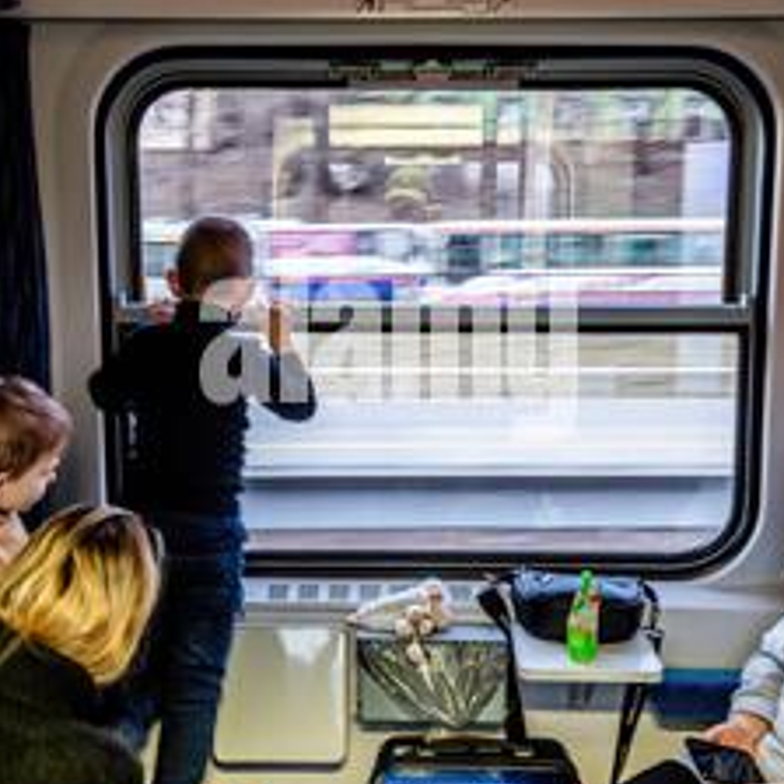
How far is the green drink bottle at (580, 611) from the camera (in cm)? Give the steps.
Opposite edges: (584, 570), (581, 665)
Physical size ≈ 19.7 cm
Size in the image = √((584 - 581)² + (665 - 570)²) = 95 px
Focal length ≈ 1200 px
Distance from the camera = focal length × physical size / size in the image = 1200 × 19.7 / 95 = 248.8 cm
